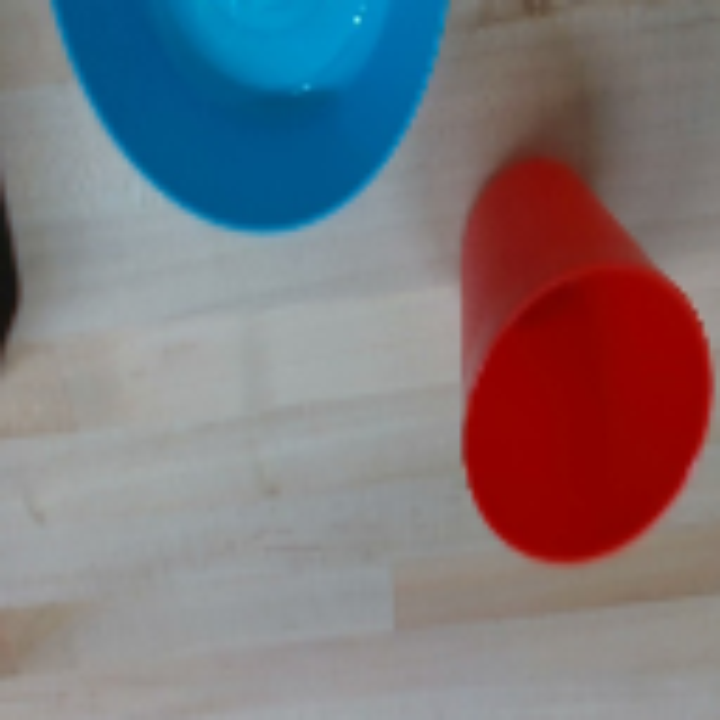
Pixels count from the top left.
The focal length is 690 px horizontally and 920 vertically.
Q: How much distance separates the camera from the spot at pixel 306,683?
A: about 13.8 inches
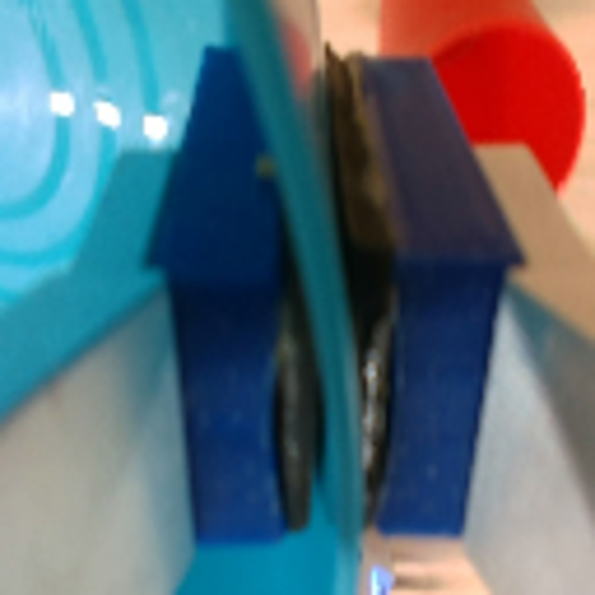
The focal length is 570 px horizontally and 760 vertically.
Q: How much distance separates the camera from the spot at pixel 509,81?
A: about 9.4 inches
